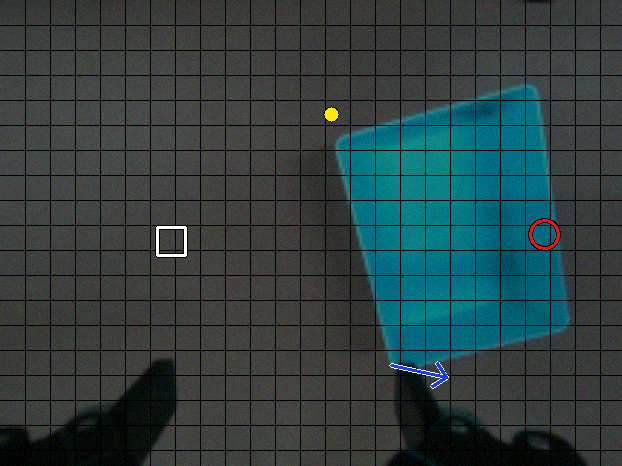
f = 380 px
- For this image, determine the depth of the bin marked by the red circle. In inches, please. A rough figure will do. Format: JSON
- {"estimate_in": 19}
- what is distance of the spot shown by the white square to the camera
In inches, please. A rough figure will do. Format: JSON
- {"estimate_in": 22}
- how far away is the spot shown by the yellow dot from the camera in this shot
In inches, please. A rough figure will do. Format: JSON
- {"estimate_in": 21}
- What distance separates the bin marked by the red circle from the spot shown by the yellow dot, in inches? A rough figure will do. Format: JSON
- {"estimate_in": 13}
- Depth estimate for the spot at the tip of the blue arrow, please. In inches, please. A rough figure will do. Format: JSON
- {"estimate_in": 24}
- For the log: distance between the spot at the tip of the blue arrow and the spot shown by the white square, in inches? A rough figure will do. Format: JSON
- {"estimate_in": 19}
